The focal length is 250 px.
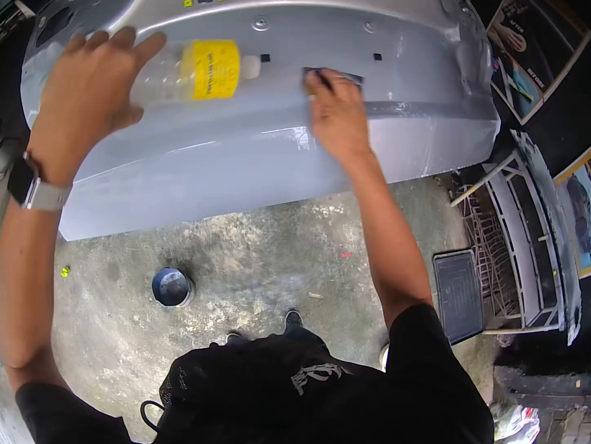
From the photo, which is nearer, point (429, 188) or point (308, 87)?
point (308, 87)

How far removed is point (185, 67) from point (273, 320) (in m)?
1.463

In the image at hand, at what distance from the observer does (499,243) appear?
1798 mm

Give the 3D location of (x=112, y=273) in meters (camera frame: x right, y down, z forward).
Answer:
(-1.247, 0.345, 1.380)

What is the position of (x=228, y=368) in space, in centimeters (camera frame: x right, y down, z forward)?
(-9.1, 20.6, 30.5)

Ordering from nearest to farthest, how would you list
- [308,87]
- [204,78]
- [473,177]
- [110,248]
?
[204,78], [308,87], [110,248], [473,177]

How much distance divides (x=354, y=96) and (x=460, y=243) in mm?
1993

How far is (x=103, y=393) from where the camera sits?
3.469 feet

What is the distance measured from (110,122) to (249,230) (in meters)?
1.497

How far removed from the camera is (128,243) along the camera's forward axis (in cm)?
149.4

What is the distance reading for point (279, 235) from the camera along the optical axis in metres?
1.645

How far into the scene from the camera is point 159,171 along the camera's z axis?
1.206ft

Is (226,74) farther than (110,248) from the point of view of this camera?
No

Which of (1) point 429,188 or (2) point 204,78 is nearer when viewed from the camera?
(2) point 204,78

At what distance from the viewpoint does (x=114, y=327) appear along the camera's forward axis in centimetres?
126.1

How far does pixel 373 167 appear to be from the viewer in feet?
1.201

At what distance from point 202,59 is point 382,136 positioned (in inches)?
13.84

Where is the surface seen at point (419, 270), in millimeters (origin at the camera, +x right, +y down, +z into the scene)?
(190, 71, 348)

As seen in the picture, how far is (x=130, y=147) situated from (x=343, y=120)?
1.088ft

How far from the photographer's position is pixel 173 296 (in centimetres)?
124.0

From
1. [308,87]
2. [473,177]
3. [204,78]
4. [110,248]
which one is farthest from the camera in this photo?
[473,177]

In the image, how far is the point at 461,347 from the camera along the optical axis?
1.503m

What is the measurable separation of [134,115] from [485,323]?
248.6 cm
